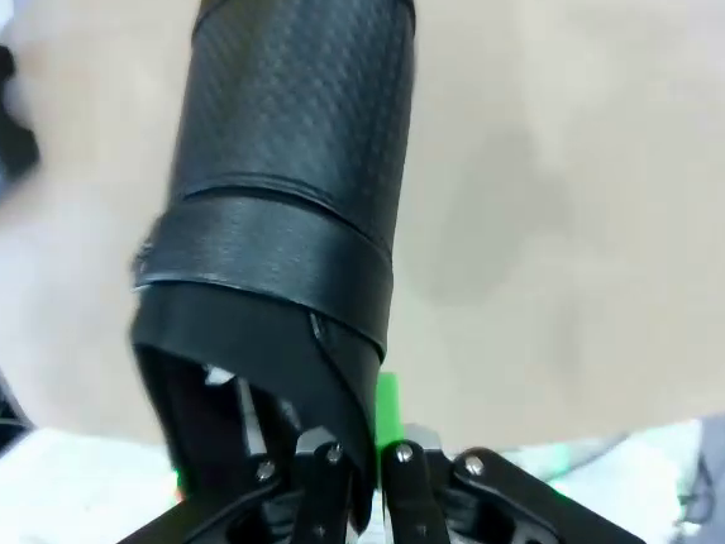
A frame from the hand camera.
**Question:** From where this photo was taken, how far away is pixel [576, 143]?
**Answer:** 28 cm

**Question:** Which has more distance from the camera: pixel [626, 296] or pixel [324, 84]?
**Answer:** pixel [626, 296]

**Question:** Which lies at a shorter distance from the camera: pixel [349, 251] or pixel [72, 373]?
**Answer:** pixel [349, 251]

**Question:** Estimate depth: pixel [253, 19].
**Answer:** 10 cm

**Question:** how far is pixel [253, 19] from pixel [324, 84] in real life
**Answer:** 3 cm

